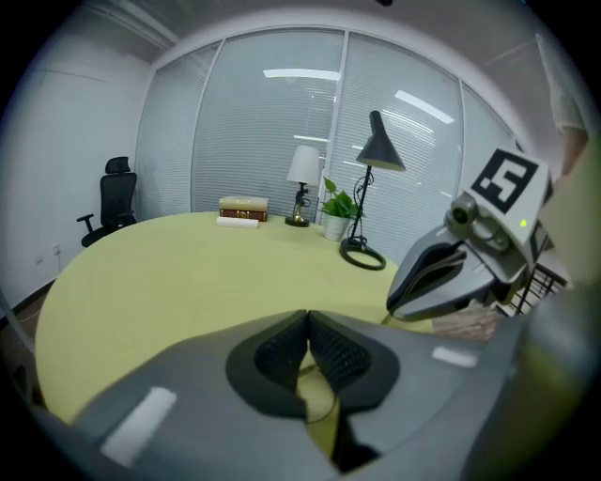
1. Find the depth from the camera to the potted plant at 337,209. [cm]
51.7 cm
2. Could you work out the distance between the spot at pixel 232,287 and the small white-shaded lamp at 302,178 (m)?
0.545 m
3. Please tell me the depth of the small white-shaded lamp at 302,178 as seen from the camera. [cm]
61.1 cm
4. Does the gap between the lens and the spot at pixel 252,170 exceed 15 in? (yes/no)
Yes
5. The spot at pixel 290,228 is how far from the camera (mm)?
626 mm
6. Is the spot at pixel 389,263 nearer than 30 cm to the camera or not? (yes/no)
No
